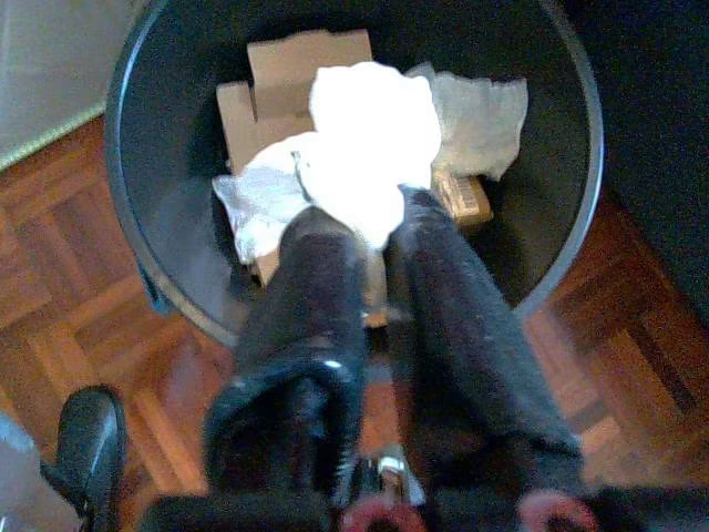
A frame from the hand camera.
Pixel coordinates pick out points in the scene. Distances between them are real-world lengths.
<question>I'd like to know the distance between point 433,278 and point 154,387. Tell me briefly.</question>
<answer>It comes to 55.7 centimeters.</answer>
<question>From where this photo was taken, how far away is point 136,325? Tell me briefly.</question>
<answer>Roughly 54.8 centimeters from the viewpoint.</answer>
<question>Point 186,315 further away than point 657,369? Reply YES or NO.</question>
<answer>NO</answer>
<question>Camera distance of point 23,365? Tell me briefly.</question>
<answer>It's roughly 54.0 centimeters from the lens.</answer>
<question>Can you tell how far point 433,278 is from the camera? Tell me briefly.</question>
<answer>It's 6.4 centimeters away.</answer>
